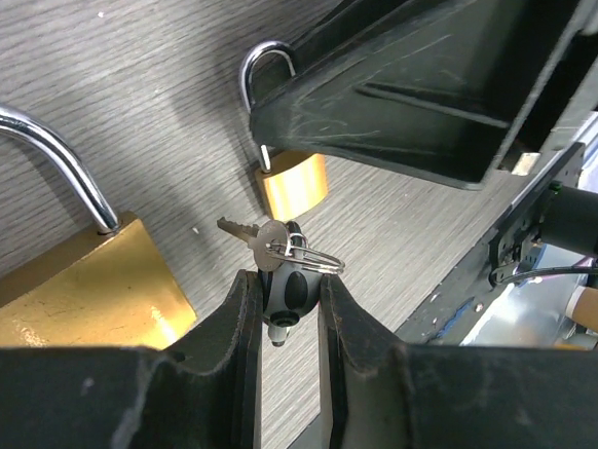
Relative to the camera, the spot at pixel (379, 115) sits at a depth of 4.8 inches.
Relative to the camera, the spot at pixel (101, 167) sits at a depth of 5.1 inches.
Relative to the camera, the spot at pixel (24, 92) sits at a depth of 4.3 inches.
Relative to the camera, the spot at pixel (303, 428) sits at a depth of 10.3 inches.
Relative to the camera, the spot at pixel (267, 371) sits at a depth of 8.5 inches.
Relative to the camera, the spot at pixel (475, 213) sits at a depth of 13.1 inches.
